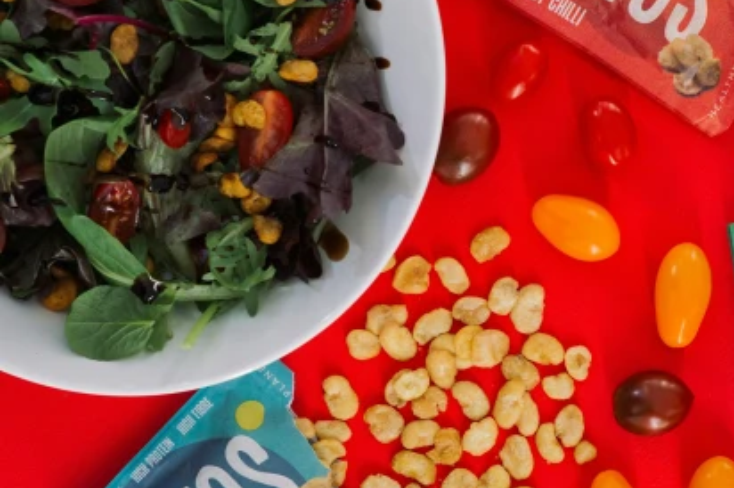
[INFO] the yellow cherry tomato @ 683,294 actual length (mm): 35
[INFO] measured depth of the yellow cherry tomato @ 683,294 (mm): 608
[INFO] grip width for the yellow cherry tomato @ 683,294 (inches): 0.7
